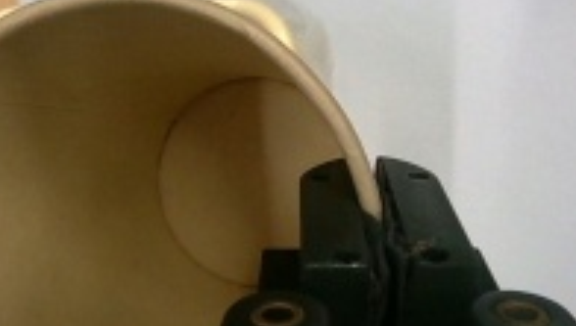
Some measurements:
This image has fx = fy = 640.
> What depth would a depth sensor at the camera report for the cup at (104, 239)? A rough figure will do.
Approx. 16 centimetres
> What depth would a depth sensor at the camera report for the spot at (289, 163)? A rough figure will do.
Approx. 18 centimetres
> What depth would a depth sensor at the camera report for the spot at (418, 201)? A rough figure will do.
Approx. 10 centimetres
> What depth would a depth sensor at the camera report for the spot at (227, 110)? A rough figure will do.
Approx. 18 centimetres
> What depth would a depth sensor at the camera report for the spot at (474, 33)? A rough figure will do.
Approx. 39 centimetres
> What depth would a depth sensor at the camera report for the spot at (477, 315)? A rough figure will do.
Approx. 7 centimetres
> What's the range from the camera to the spot at (536, 277)? A rough figure will do.
Approx. 37 centimetres
